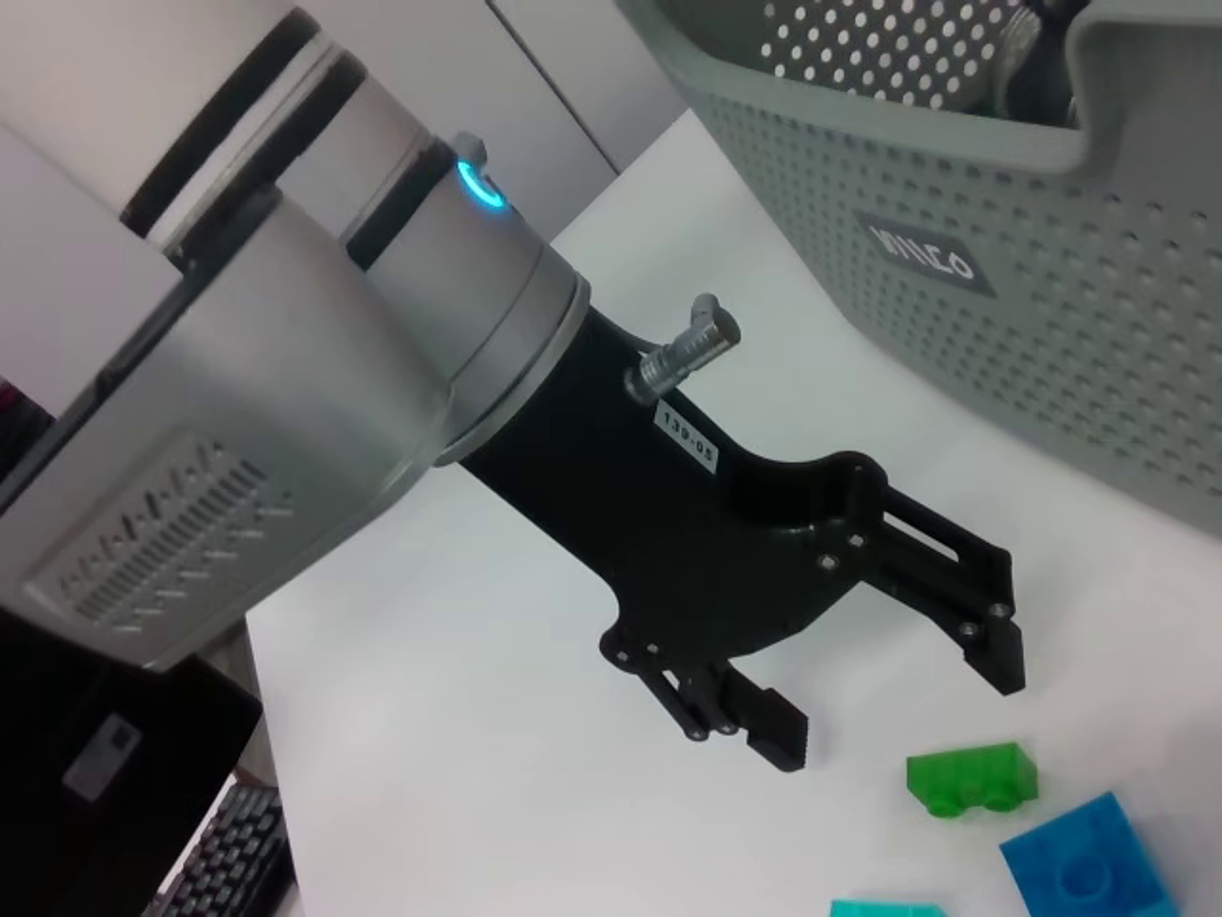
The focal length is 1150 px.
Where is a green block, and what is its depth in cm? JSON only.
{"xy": [974, 778], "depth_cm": 30.9}
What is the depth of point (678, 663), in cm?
30.0
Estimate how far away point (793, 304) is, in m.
0.526
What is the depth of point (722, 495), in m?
0.262
